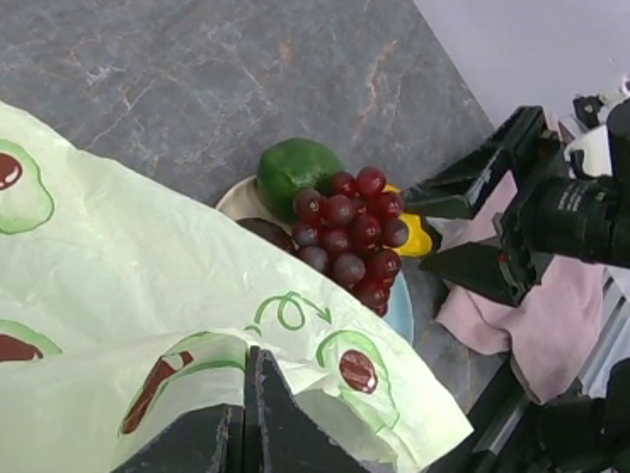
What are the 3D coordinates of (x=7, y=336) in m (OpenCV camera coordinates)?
(-0.125, 0.040, 0.260)

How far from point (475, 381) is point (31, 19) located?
0.484 metres

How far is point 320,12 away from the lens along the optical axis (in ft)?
2.304

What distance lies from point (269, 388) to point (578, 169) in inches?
18.20

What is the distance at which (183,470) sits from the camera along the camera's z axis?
3.17 inches

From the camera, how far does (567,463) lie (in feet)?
2.009

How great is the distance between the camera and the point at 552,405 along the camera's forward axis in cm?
64.2

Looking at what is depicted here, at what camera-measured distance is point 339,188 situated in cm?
47.0

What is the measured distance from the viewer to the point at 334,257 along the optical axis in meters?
0.444

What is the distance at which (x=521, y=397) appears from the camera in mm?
662

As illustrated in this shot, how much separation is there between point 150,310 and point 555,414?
471mm

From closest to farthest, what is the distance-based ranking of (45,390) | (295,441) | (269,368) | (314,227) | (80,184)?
(295,441) < (269,368) < (45,390) < (80,184) < (314,227)

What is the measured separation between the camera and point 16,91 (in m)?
0.438

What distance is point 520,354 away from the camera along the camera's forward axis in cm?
65.2

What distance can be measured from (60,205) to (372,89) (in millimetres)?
462

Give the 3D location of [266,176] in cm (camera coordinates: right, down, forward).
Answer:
(-3.6, -4.4, 49.2)

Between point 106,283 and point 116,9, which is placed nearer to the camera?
point 106,283

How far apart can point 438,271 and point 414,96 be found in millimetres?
257

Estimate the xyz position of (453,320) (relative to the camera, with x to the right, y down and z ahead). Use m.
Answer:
(0.127, 0.079, 0.626)

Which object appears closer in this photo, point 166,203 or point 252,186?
point 166,203

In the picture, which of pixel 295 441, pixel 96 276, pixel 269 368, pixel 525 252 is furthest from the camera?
pixel 525 252

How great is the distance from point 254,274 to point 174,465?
23.1cm

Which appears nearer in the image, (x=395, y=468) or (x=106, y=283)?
(x=106, y=283)
